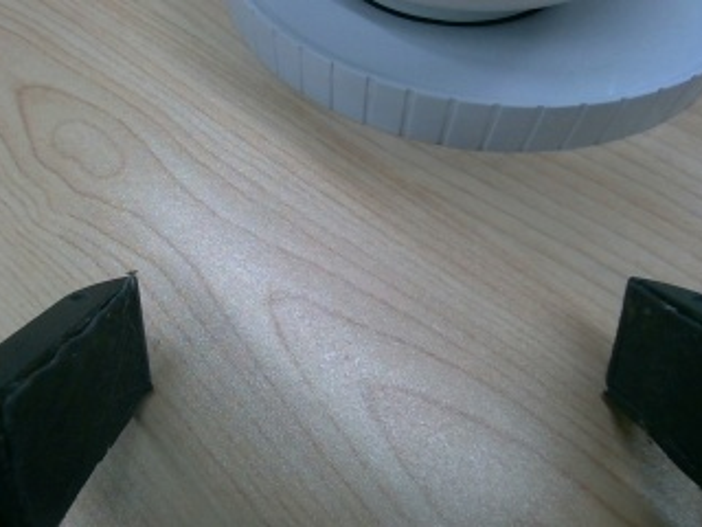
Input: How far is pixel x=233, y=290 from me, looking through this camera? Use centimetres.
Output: 10.3 cm
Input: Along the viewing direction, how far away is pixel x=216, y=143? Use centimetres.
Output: 12.2 cm
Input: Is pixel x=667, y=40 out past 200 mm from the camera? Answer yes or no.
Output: No
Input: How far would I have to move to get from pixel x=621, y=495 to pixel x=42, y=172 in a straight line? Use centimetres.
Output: 14.5 cm
